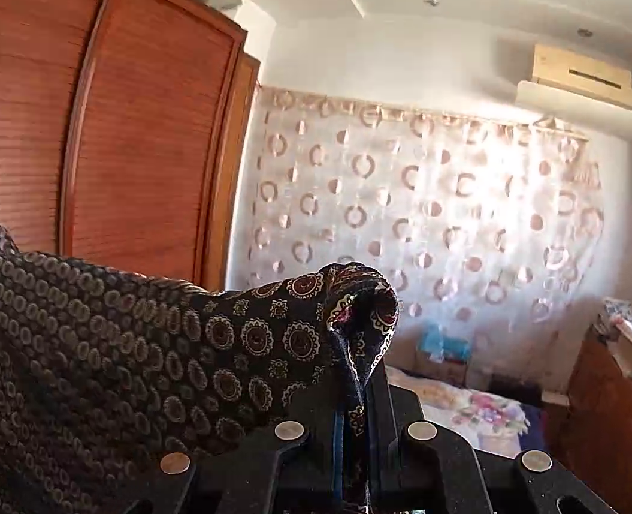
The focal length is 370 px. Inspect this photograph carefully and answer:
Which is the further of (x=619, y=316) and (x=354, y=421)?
(x=619, y=316)

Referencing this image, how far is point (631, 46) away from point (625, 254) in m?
1.15

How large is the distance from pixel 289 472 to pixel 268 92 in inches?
95.62

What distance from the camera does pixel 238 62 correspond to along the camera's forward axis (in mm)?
1375

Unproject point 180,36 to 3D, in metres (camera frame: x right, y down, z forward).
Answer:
(-0.481, -0.739, 1.057)

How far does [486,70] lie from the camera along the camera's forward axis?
170.0cm

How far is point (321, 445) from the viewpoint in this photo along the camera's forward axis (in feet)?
0.26

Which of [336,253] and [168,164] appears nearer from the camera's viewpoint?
[168,164]

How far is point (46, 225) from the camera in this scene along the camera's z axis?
0.83 m

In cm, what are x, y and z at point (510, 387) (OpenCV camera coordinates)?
(105.5, 72.2, 178.1)

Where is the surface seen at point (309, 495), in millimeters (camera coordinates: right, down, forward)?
(-3, 48, 66)

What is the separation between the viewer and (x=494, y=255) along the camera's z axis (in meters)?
1.84

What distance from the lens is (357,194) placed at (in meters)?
2.10

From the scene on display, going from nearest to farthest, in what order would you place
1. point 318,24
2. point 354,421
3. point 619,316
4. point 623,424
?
1. point 354,421
2. point 623,424
3. point 619,316
4. point 318,24

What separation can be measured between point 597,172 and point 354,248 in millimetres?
1450

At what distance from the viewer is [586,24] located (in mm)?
1216

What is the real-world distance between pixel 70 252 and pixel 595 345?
227.0cm

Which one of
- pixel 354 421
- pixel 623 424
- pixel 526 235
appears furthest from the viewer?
pixel 526 235

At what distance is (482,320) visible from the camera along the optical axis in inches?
75.21

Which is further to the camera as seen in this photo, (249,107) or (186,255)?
(249,107)

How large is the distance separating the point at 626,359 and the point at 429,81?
1733mm

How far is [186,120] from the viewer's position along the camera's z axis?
1.23m

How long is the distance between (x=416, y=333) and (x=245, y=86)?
5.962 feet
